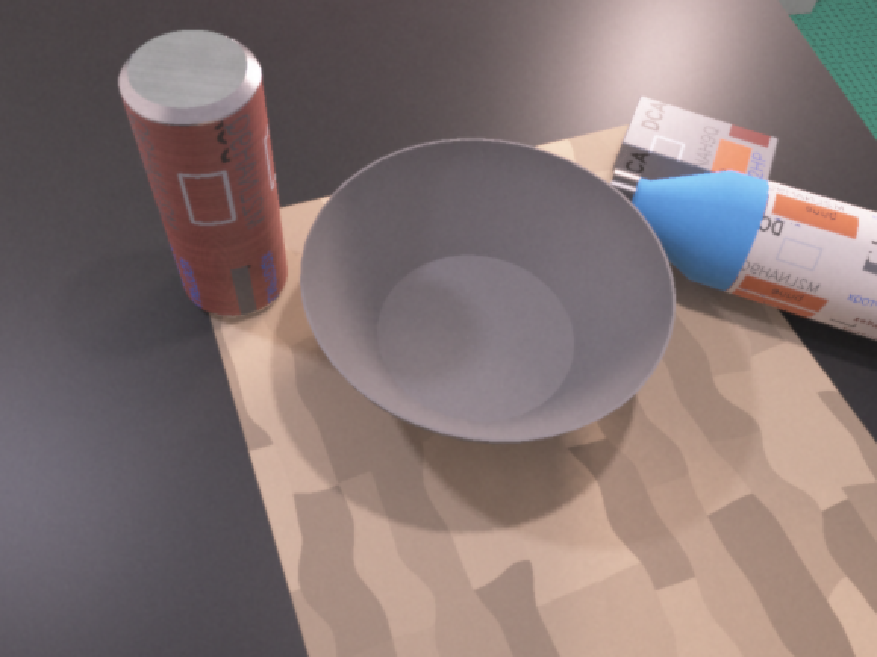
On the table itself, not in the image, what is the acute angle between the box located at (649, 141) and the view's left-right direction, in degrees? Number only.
22
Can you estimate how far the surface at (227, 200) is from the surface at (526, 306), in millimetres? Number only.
160
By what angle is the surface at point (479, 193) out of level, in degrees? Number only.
56
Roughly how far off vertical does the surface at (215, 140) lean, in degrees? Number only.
0
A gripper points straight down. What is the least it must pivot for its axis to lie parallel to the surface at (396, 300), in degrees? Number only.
89
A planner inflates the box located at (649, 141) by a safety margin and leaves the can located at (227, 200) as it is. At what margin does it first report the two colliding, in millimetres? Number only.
200
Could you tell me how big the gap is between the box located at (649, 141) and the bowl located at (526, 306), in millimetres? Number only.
73
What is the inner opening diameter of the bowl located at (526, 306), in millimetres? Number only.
164
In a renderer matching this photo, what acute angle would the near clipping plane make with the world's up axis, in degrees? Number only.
56
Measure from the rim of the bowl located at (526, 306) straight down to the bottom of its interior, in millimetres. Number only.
51
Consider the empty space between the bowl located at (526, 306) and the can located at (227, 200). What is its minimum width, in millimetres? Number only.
17
